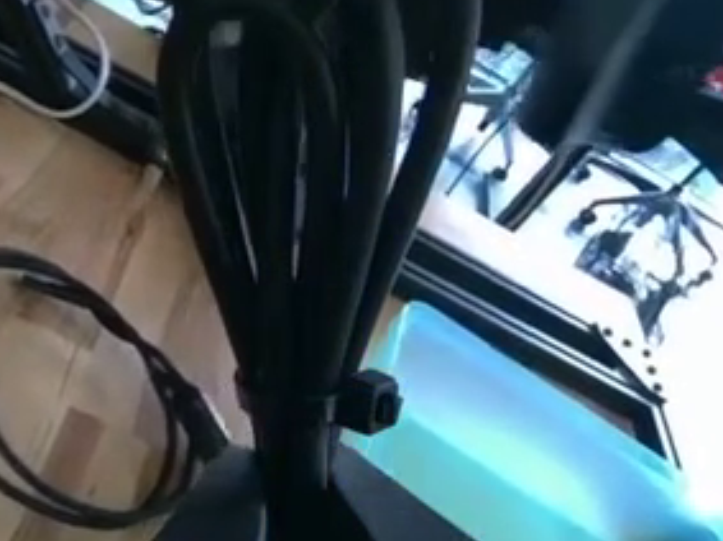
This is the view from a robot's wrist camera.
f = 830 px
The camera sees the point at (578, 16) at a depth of 0.124 meters.
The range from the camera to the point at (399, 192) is 0.084 meters.
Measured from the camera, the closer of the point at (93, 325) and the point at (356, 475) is the point at (356, 475).
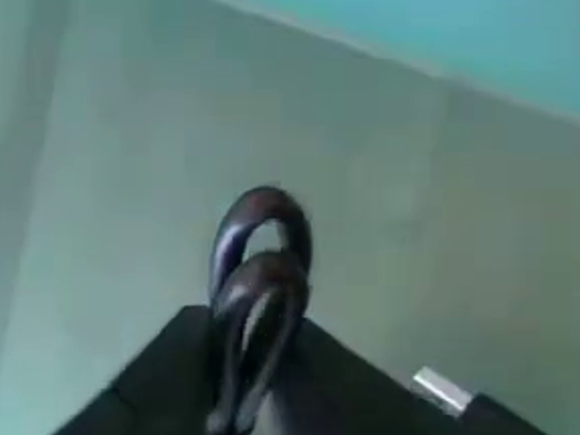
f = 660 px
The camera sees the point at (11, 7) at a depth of 0.150 meters.
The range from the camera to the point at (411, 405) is 0.074 meters.
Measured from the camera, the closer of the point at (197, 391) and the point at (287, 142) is the point at (197, 391).
